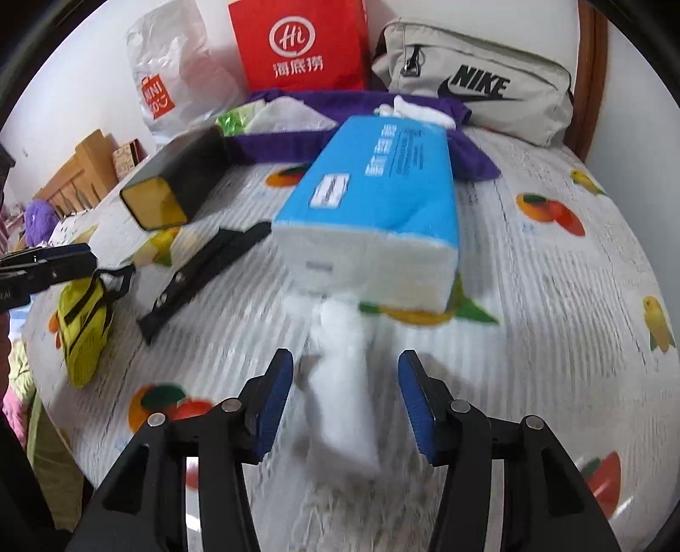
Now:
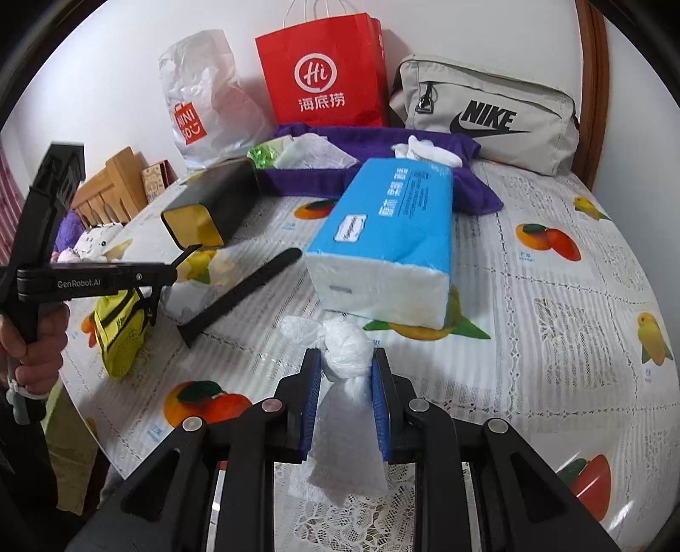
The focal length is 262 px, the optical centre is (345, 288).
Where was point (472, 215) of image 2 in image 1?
[468, 181]
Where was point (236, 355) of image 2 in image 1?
[201, 350]
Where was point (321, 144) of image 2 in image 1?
[297, 107]
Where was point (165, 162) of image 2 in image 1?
[135, 141]
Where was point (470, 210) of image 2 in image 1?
[466, 175]
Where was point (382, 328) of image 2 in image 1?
[371, 312]
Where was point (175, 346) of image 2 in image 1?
[136, 343]
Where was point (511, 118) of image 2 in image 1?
[504, 85]
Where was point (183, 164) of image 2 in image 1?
[152, 141]
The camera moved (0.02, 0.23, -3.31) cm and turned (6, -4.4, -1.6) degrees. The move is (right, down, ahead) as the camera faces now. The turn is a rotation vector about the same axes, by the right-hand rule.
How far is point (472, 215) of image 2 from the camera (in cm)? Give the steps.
Same point in image 1: (468, 181)
Lens distortion: too large to triangulate
Depth ≈ 25.1 cm
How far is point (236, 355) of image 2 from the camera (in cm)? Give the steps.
Same point in image 1: (201, 350)
Lens distortion: too large to triangulate
Depth ≈ 17.4 cm
